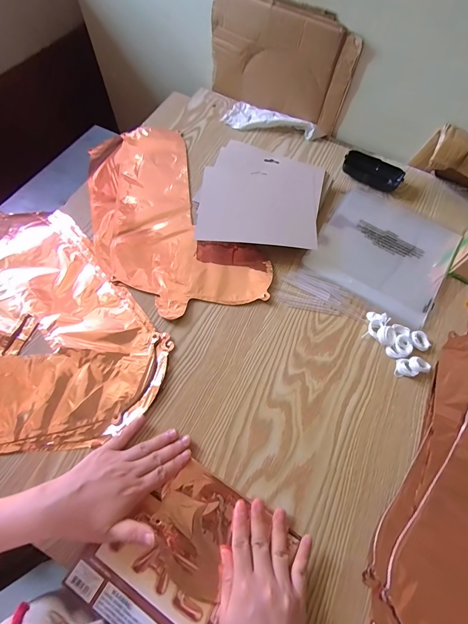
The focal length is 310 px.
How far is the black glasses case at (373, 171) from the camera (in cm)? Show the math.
Edge pixels: (344, 157), (401, 182)
Physical size ≈ 11.7 cm
Size in the image = √((401 − 344)² + (182 − 157)²) = 62 px
Depth = focal length × physical size ÷ size in the image = 310 × 11.7 ÷ 62 = 58.5 cm
